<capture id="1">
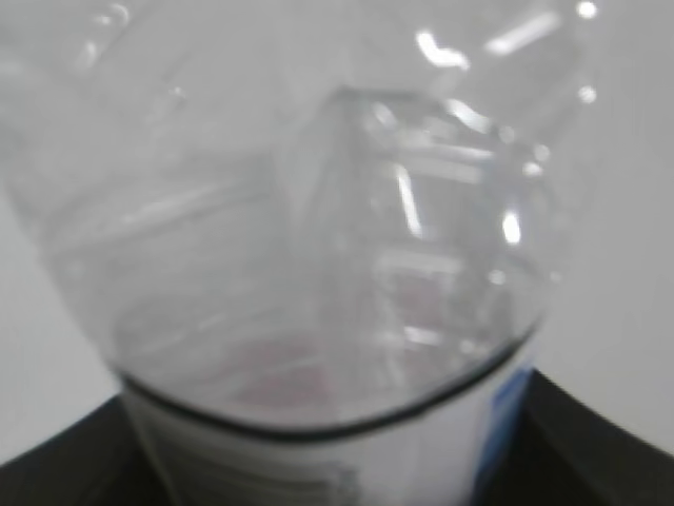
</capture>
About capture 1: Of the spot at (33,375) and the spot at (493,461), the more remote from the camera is the spot at (33,375).
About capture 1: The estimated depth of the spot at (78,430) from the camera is 7.7 cm.
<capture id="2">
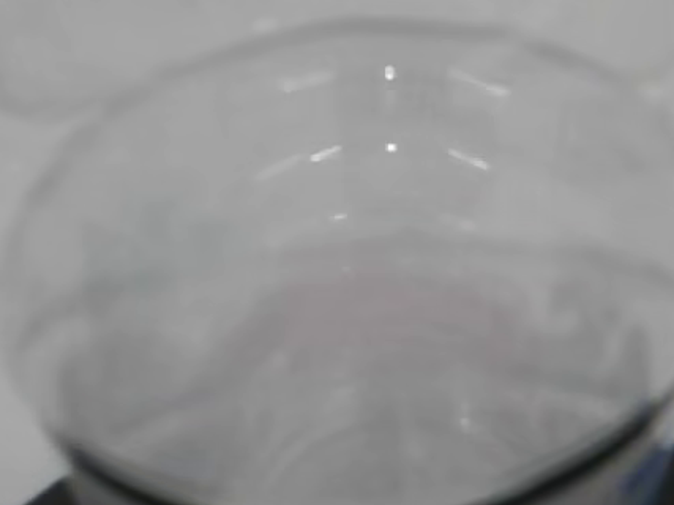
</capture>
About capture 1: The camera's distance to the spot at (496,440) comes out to 8.9 cm.
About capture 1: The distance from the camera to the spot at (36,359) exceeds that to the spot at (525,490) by 14.1 cm.
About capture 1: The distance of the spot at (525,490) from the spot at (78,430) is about 6.6 cm.
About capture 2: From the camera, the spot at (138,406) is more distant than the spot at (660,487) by 14.8 cm.
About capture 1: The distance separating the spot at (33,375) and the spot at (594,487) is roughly 22.2 cm.
